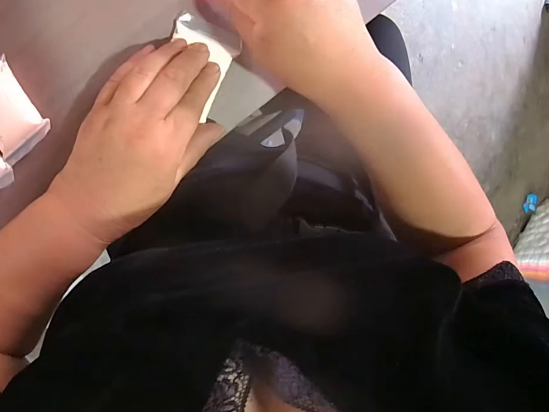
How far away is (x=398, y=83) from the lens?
0.238 m

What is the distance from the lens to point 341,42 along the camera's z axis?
8.21 inches

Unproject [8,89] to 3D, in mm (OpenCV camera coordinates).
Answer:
(-198, -81, 209)

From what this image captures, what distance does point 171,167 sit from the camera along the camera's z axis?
0.233 metres

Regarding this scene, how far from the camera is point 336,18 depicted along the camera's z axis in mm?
202

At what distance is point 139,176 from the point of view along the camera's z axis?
220mm

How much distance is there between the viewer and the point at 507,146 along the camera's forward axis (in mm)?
1411

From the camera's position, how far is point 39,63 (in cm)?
22.1

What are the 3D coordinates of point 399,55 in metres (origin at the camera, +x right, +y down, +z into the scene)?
(0.192, -0.213, 0.485)

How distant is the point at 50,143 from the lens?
246 millimetres

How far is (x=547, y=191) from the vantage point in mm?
1727

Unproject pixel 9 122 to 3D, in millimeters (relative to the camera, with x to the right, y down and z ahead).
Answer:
(-200, -57, 219)
